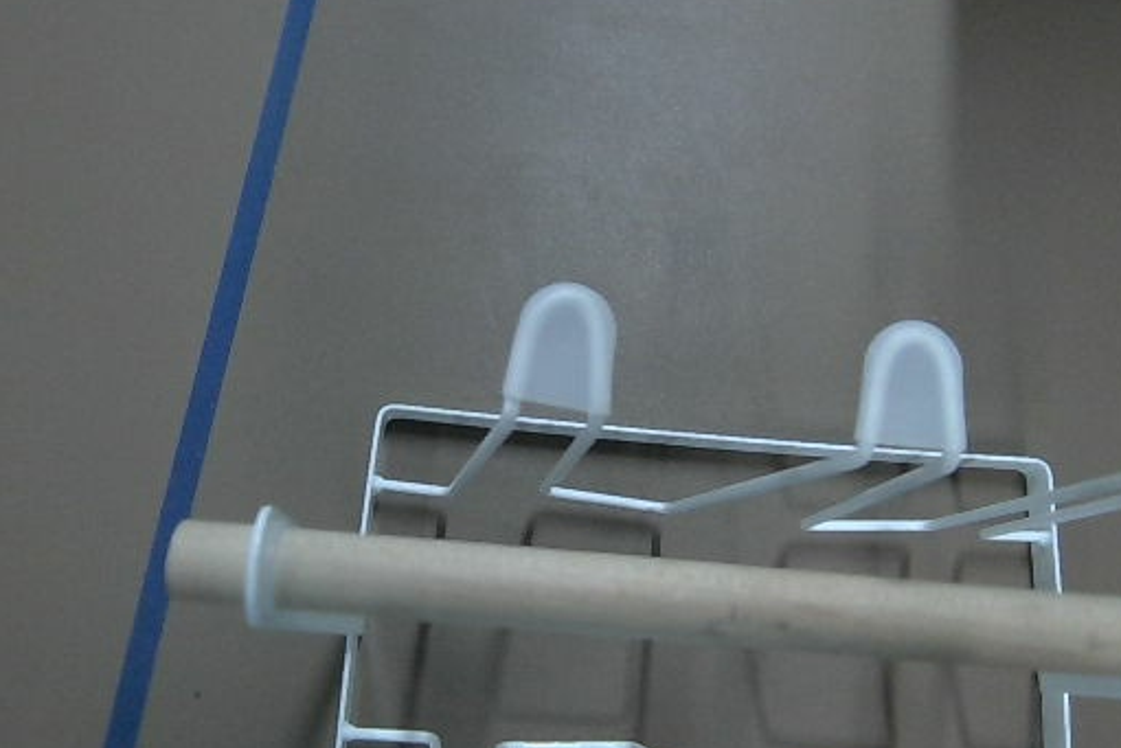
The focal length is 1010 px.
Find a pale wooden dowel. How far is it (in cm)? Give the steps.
Pixel: (459, 582)
Edge pixels: (742, 647), (748, 566)
Apparent size = √((748 − 742)² + (647 − 566)²) = 81 px
Actual size ≈ 1.3 cm
Depth = focal length × actual size / apparent size = 1010 × 1.3 / 81 = 16.2 cm
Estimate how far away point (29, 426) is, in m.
0.34
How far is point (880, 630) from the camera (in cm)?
16.6
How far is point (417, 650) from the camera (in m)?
0.33
